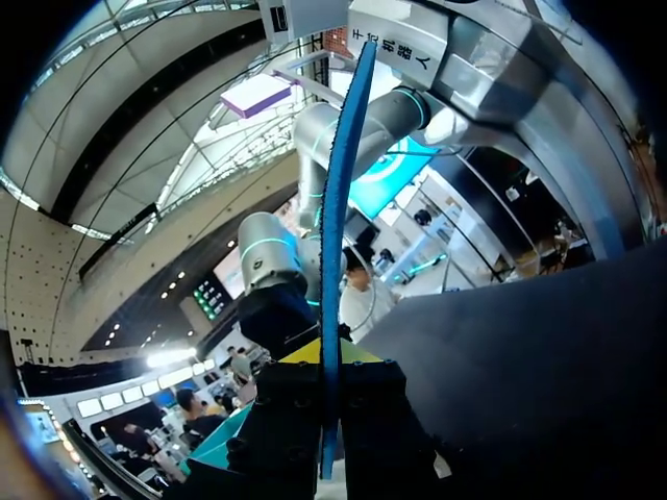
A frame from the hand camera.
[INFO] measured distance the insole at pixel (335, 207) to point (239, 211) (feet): 21.4
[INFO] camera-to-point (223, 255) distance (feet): 22.4
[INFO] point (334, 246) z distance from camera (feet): 0.3
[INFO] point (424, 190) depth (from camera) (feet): 10.1
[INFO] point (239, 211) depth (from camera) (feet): 19.4
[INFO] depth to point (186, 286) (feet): 20.3
